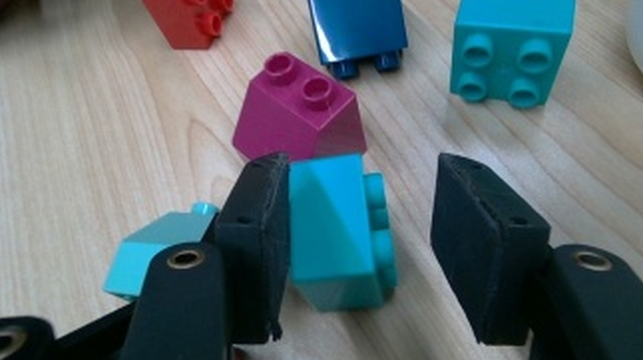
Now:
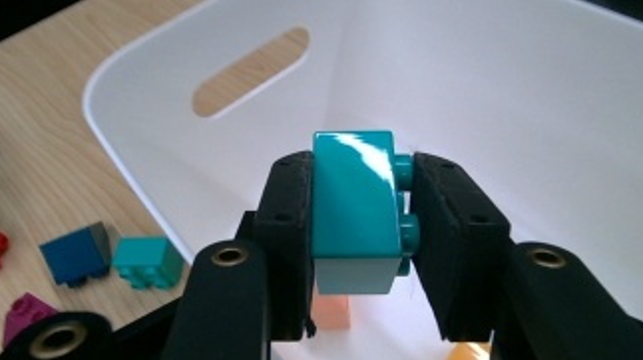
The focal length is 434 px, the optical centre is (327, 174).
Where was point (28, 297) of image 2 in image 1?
[291, 57]
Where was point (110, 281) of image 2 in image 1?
[403, 81]
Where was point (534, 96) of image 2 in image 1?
out of view
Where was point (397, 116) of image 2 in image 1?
out of view
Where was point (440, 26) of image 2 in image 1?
out of view
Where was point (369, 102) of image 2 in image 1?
out of view
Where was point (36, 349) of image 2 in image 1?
on the gripper
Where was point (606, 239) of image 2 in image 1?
out of view
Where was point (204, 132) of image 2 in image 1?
out of view
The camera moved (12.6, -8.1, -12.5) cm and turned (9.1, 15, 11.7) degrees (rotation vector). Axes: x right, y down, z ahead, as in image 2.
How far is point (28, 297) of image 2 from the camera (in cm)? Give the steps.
Match in image 1: (291, 57)
Lens distortion: small
Corrected for the turn = (291, 57) rotated by (-9.1, -15, -11.7) degrees = (157, 145)
Disparity in y = 145 − 297 = -152 px
Pixels from centre = 145 − 174 = -29 px
Depth = (focal length × move down − pixels from centre × move ahead) ÷ disparity = (434 × (-8.1) − (-29) × (-12.5)) ÷ (-152) = (-3515.4 − 362.5) ÷ (-152) = -3877.9 ÷ (-152) = 25.5 cm
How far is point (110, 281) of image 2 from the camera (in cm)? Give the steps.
Match in image 1: (403, 81)
Lens distortion: small
Corrected for the turn = (403, 81) rotated by (-9.1, -15, -11.7) degrees = (276, 150)
Disparity in x = 276 − 110 = 166 px
Pixels from centre = 276 − 327 = -51 px
Depth = (focal length × move right − pixels from centre × move ahead) ÷ disparity = (434 × 12.6 − (-51) × (-12.5)) ÷ 166 = (5468.4 − 637.5) ÷ 166 = 4830.9 ÷ 166 = 29.1 cm
